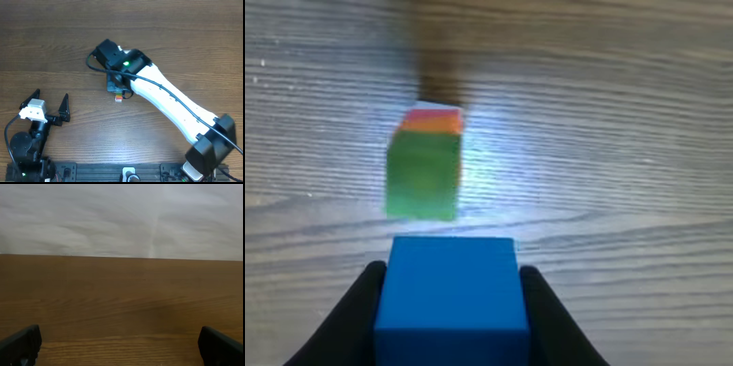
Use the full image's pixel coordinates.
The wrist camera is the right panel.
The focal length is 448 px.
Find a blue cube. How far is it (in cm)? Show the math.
Position in the image: (452, 313)
Edge pixels: (378, 314), (525, 314)
Size in pixels = 525 - 378 = 147 px
Physical size ≈ 2.4 cm
Depth = focal length · physical size / size in pixels = 448 · 2.4 / 147 = 7.3 cm
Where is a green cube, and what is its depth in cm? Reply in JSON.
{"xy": [424, 176], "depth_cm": 17.4}
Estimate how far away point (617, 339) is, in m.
0.29
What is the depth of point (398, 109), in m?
0.25
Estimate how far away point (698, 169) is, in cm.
25.6
